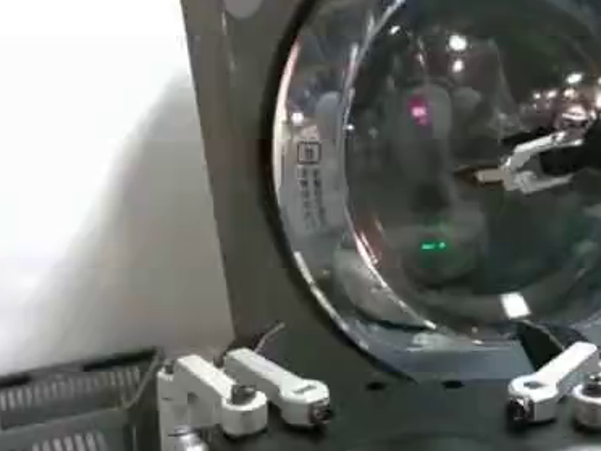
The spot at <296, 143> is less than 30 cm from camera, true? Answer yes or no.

No.

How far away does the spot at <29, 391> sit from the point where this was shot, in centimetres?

117.7 cm.

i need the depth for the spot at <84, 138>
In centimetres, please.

146.0 cm.

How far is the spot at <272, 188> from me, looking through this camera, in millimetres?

574 mm.

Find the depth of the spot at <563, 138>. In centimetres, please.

41.9 cm.

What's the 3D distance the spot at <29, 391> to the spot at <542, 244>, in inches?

41.3 in.

